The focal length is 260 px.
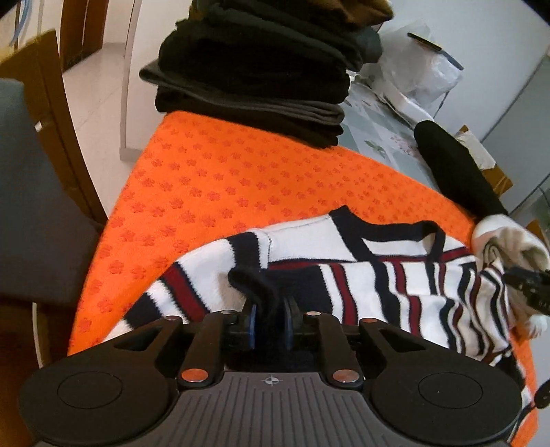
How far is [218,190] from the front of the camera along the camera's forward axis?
23.7cm

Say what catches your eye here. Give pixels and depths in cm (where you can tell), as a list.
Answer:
- orange mat [223,179]: 24.8 cm
- chair [31,193]
- white sweater [344,241]: 24.5 cm

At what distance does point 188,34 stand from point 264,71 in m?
0.108

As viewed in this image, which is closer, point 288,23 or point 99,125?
point 288,23

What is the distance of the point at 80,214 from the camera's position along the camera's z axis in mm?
189

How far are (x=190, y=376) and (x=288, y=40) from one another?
0.310 metres

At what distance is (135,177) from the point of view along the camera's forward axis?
0.698ft

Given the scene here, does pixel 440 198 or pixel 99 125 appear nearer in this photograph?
pixel 440 198

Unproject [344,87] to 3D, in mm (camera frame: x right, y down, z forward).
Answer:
(96, -202, 289)

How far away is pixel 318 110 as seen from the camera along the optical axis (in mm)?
306

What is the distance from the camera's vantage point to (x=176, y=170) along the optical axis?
231 millimetres

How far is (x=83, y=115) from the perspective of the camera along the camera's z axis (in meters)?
1.234

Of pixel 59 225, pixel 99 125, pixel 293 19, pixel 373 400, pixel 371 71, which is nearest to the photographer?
pixel 373 400

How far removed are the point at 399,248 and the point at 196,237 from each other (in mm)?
224

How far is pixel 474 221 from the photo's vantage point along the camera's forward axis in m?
0.485

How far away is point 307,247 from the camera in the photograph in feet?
0.717

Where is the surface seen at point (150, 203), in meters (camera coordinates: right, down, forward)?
(-0.103, -0.031, 0.201)

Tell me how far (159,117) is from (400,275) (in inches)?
47.10
